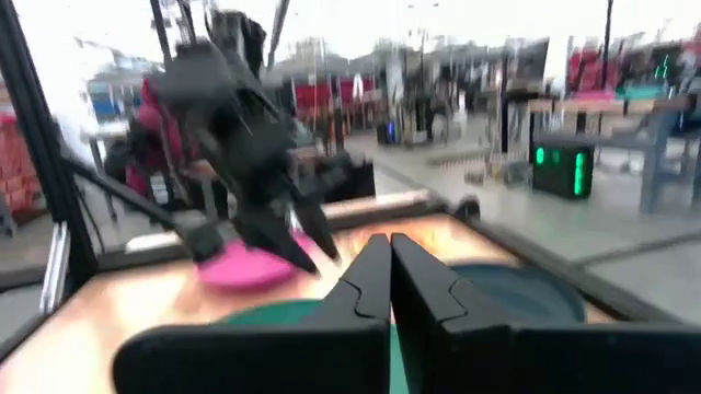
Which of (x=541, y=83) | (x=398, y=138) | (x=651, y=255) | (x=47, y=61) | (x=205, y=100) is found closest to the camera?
(x=205, y=100)

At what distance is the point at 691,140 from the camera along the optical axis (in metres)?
3.232

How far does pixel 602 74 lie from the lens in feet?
11.915

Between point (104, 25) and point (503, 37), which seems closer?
point (104, 25)

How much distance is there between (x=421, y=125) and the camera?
549.5cm

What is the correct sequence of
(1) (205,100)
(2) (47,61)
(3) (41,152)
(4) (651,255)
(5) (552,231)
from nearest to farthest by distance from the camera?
(1) (205,100), (3) (41,152), (4) (651,255), (5) (552,231), (2) (47,61)

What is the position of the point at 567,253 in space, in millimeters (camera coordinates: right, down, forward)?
(1567, 406, 2538)

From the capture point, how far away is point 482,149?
5.359 m

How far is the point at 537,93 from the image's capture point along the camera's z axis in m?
4.355

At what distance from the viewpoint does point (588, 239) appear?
2.710 meters

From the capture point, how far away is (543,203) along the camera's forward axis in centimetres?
355.3

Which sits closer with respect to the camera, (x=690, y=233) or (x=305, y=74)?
(x=690, y=233)

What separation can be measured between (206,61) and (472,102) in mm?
5568

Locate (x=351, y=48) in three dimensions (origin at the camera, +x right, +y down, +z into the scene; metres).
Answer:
(-0.005, -2.100, 4.974)

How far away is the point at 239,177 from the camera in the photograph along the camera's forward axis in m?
0.329

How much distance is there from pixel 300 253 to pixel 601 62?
4478 mm

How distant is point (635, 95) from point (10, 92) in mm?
4033

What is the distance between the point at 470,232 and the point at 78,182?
0.734 metres

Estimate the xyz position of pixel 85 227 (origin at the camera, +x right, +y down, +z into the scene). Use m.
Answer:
(-0.498, 0.056, 0.656)

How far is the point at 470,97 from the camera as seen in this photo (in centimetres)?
531.5

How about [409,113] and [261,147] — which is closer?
[261,147]

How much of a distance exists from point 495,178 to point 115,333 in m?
4.596

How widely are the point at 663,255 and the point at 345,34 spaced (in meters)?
4.273
